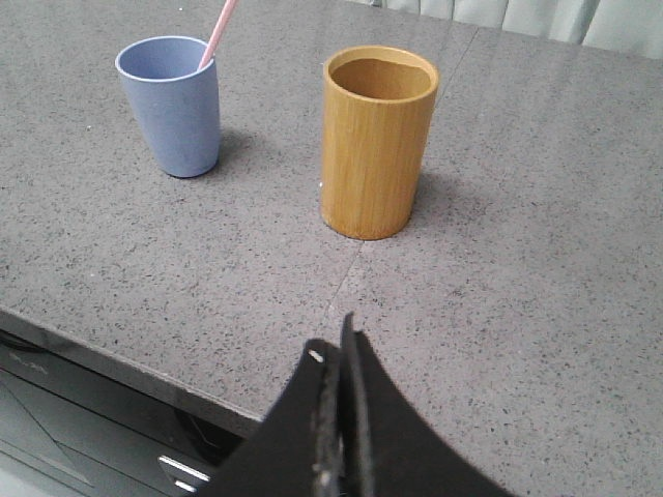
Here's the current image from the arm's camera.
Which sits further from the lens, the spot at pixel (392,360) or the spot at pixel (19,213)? The spot at pixel (19,213).
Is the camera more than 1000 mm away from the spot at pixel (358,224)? No.
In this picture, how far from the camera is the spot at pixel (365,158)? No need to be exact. Approx. 365 mm.
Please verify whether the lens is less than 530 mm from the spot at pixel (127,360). Yes.
